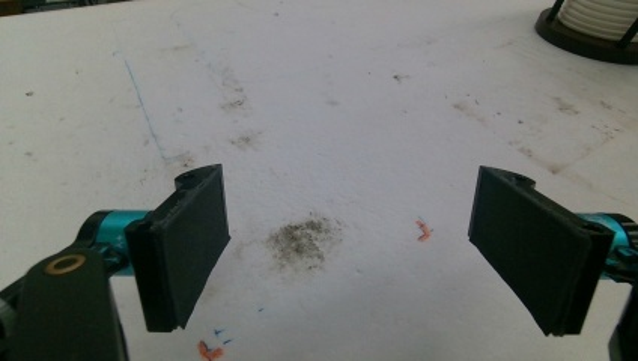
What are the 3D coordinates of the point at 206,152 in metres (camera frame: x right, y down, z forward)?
(-0.059, -0.014, 0.175)

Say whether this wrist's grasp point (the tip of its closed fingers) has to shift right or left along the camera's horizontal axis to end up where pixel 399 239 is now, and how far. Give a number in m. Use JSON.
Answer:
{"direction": "right", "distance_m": 0.025}

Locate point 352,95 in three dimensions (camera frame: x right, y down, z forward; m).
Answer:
(0.024, -0.057, 0.223)

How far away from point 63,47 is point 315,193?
252mm

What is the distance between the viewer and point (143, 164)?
16.6cm

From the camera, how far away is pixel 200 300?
11.8 centimetres

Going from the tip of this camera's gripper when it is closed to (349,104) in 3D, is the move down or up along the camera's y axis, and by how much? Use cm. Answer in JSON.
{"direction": "up", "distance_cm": 5.6}

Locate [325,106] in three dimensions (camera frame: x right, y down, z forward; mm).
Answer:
(5, -48, 212)

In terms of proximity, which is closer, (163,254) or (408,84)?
(163,254)

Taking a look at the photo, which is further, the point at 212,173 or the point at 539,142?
the point at 539,142

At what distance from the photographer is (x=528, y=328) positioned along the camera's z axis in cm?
11.5

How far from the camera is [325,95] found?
0.22 m

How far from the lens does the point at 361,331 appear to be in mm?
112

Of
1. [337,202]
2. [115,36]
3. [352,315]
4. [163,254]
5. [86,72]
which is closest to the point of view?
[163,254]

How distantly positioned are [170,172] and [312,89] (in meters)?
0.11

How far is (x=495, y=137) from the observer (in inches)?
7.68

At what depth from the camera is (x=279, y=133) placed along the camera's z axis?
0.623 feet

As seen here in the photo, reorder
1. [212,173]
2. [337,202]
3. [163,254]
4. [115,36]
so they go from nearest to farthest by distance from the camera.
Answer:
1. [163,254]
2. [212,173]
3. [337,202]
4. [115,36]

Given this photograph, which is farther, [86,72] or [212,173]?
[86,72]

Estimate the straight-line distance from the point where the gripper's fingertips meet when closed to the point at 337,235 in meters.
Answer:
0.03

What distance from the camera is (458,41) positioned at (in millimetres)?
295

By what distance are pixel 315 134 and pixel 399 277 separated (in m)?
0.10

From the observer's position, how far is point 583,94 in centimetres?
23.7

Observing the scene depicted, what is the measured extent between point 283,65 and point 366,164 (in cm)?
12.2

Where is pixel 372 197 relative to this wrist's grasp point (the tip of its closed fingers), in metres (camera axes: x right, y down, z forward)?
(0.016, 0.002, 0.045)

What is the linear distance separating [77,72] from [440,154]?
0.826 ft
